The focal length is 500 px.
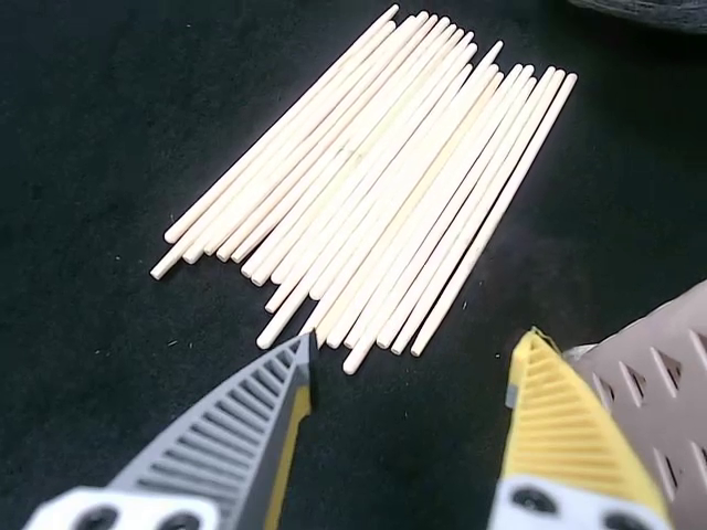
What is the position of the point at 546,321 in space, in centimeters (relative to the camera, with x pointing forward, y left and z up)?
(21.3, -8.7, -2.7)

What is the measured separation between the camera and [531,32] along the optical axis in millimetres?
292

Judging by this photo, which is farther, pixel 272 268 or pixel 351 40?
pixel 351 40

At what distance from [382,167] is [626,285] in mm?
122

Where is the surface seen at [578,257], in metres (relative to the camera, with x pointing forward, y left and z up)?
(0.229, -0.107, 0.000)

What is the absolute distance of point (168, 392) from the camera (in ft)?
0.605

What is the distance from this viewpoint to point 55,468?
17.0cm

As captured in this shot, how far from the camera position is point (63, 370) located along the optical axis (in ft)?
0.603

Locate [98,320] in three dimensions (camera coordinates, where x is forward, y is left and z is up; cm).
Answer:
(19.3, 9.3, -2.4)

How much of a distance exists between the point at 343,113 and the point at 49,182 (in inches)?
5.34

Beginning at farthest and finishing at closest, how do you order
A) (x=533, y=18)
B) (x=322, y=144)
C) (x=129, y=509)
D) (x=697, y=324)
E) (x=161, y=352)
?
1. (x=533, y=18)
2. (x=322, y=144)
3. (x=161, y=352)
4. (x=697, y=324)
5. (x=129, y=509)

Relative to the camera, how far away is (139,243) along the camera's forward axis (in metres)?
0.208

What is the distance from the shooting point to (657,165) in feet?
0.850

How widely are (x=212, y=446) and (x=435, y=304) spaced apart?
0.136 metres

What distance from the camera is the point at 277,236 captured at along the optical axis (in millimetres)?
214

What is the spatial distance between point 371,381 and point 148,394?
82mm

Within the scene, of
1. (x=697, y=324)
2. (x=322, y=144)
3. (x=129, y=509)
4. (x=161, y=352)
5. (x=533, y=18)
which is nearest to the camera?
(x=129, y=509)

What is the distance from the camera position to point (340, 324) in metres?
0.200

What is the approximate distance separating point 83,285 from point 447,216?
155mm

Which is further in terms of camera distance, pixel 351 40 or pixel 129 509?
pixel 351 40

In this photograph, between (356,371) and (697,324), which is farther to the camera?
(356,371)

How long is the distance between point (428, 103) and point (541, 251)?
0.094 meters

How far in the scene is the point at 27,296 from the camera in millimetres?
194
